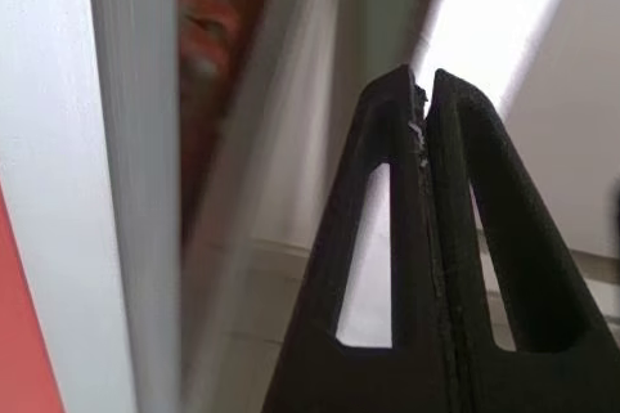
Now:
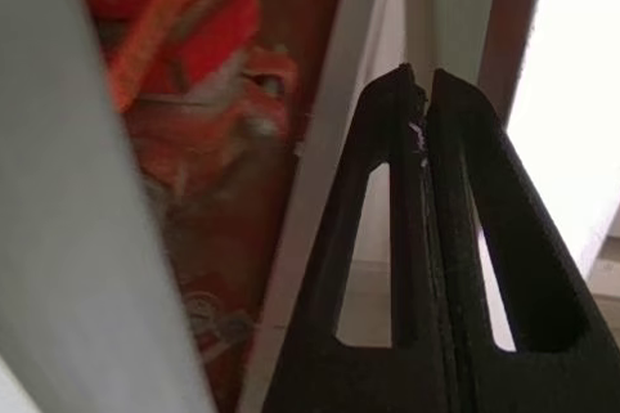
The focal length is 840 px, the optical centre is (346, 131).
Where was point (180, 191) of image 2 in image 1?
hidden
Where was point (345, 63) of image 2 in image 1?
[281, 21]
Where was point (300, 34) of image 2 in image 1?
out of view
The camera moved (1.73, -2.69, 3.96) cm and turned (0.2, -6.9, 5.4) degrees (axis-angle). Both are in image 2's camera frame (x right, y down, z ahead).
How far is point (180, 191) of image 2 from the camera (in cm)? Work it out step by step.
Same point in image 1: hidden, so can't triangulate
Depth by eye ≈ 41.4 cm
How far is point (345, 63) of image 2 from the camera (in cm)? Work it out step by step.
Same point in image 1: (281, 21)
Lens distortion: small
Corrected for the turn = (281, 21) rotated by (-0.2, 6.9, -5.4) degrees = (372, 26)
Shift in y = 26 - 63 = -37 px
Pixels from centre = 26 - 131 = -105 px
Depth = (focal length × move down - pixels from centre × move ahead) / shift = (840 × (-2.69) - (-105) × 3.96) / (-37) = (-2259.6 - (-415.8)) / (-37) = -1843.8 / (-37) = 49.8 cm
